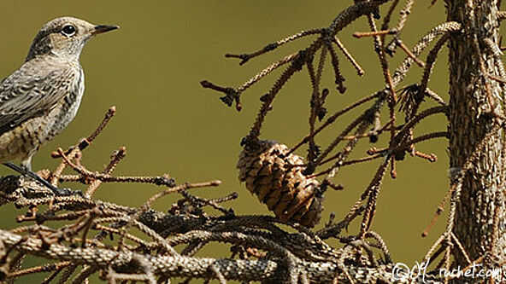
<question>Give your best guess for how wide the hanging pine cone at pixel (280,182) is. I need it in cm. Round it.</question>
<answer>4cm</answer>
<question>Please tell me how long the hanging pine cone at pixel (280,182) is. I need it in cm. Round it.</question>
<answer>7cm</answer>
